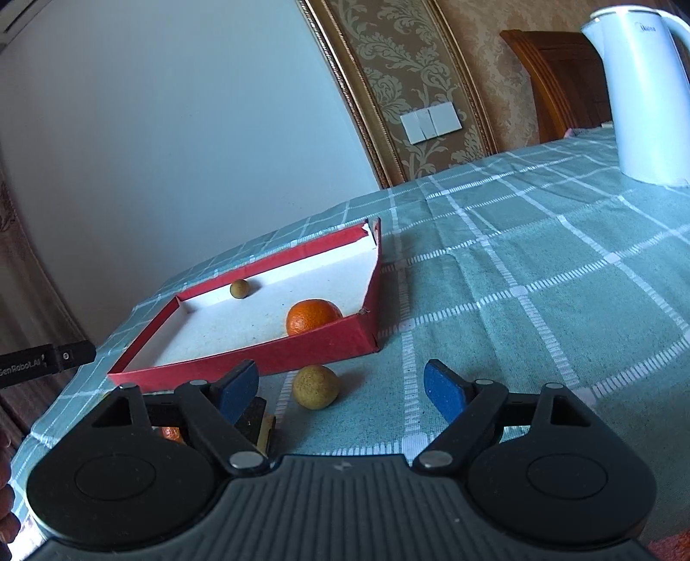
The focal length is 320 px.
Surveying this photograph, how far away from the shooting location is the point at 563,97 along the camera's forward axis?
2.373 feet

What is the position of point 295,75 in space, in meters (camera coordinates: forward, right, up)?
(0.766, -0.130, 0.603)

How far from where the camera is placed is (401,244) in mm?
365

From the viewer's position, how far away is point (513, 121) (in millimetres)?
875

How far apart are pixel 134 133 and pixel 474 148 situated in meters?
1.051

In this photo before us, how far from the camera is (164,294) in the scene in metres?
0.653

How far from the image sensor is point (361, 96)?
75.1cm

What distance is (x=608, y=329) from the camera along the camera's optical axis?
0.142m

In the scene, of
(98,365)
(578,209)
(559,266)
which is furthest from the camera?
(98,365)

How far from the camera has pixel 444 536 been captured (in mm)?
36

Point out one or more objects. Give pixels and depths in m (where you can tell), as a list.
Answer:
- larger brown fruit (316,386): 0.185 m
- white kettle (647,95)
- dark block (254,418): 0.168 m

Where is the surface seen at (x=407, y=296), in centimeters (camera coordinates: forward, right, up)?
(26.9, 5.6, -0.7)

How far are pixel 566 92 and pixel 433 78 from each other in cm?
48.4

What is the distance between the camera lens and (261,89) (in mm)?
773

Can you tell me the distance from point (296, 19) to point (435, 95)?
46.6 cm

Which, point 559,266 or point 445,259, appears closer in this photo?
point 559,266

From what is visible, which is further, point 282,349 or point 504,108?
point 504,108

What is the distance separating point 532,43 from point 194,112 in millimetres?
1123
